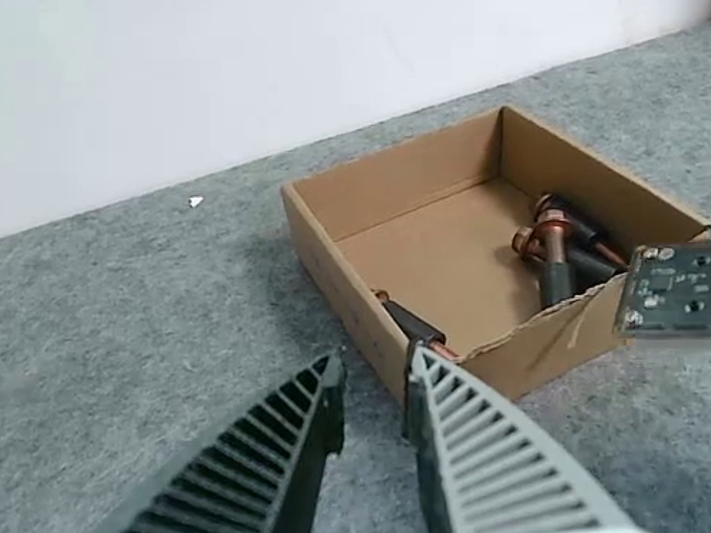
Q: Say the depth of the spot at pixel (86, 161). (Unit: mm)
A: About 451 millimetres.
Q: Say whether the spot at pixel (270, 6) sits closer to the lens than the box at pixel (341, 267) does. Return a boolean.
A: False
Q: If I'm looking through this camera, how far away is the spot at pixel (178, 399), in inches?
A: About 12.6 inches.
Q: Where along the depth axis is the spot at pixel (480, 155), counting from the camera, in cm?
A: About 40.9 centimetres.
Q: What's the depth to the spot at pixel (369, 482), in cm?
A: About 26.8 centimetres.
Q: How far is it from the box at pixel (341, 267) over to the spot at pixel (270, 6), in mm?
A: About 230 millimetres.
